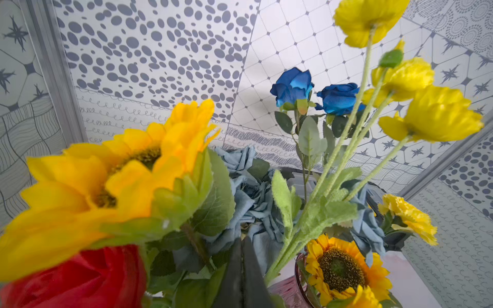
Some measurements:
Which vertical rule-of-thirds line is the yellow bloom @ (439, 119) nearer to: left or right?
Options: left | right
right

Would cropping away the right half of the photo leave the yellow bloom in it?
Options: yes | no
no

